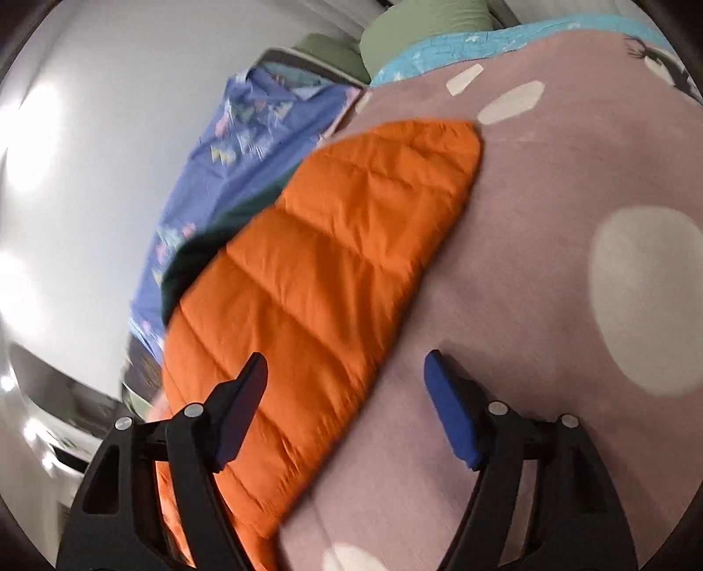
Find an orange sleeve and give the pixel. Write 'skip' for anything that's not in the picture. (330, 264)
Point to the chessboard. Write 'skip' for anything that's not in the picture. skip
